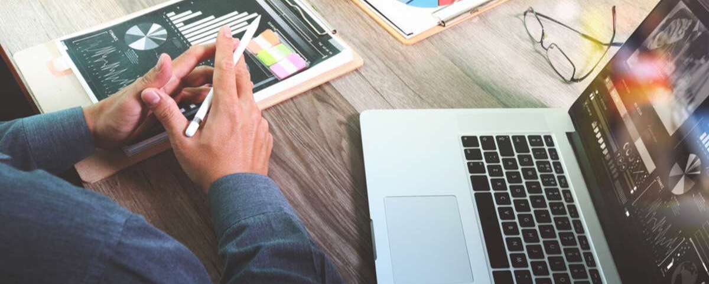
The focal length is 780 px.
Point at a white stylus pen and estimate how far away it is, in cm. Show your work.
Location: (211, 91)
Opposite edges: (187, 135), (259, 15)
Size in pixels = sqrt((259 - 187)**2 + (135 - 15)**2) = 140 px
Real size ~ 16.4 cm
Distance from the camera = focal length * real size / size in pixels = 780 * 16.4 / 140 = 91.4 cm
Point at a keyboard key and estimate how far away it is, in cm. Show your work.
Location: (491, 231)
Opposite edges: (481, 192), (500, 268)
Size in pixels = sqrt((500 - 481)**2 + (268 - 192)**2) = 78 px
Real size ~ 8.8 cm
Distance from the camera = focal length * real size / size in pixels = 780 * 8.8 / 78 = 88.0 cm
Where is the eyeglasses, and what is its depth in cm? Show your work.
Location: (556, 51)
Opposite edges: (524, 26), (598, 64)
Size in pixels = sqrt((598 - 524)**2 + (64 - 26)**2) = 83 px
Real size ~ 11.6 cm
Distance from the camera = focal length * real size / size in pixels = 780 * 11.6 / 83 = 109.0 cm
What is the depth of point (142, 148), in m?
0.926
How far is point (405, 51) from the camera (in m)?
1.087
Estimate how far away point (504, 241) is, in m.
0.875
